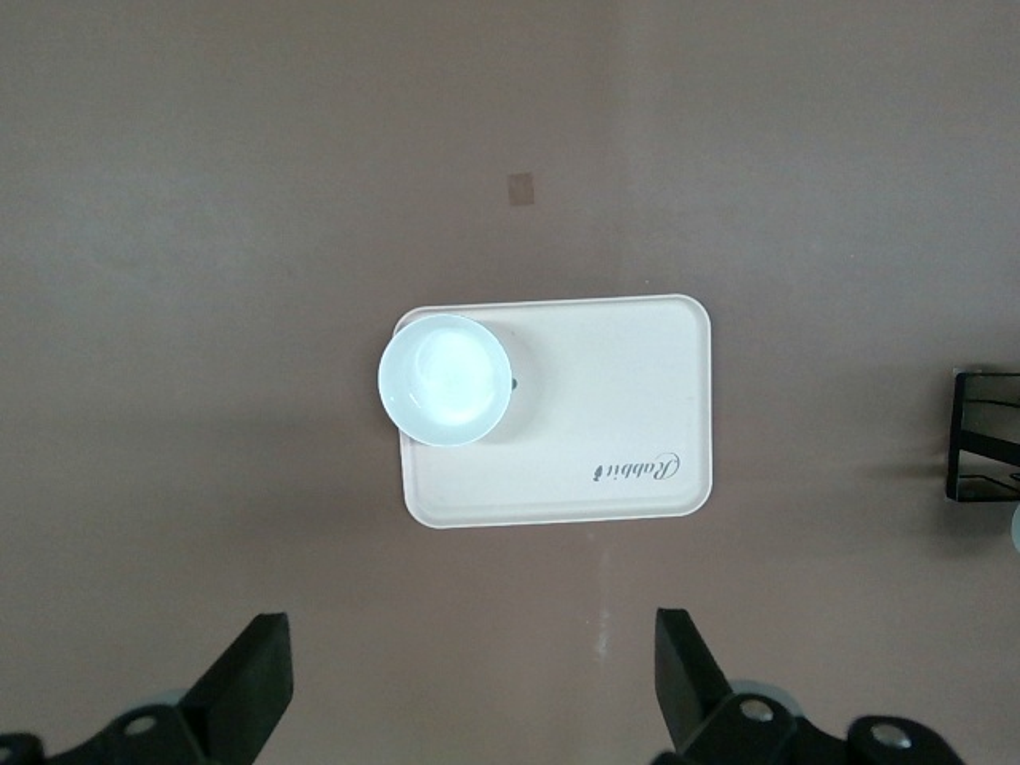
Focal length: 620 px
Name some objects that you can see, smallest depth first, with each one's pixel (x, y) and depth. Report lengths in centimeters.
black metal rack: [984, 448], 57.4 cm
light blue bowl: [445, 380], 58.9 cm
white rectangular tray: [608, 416], 61.1 cm

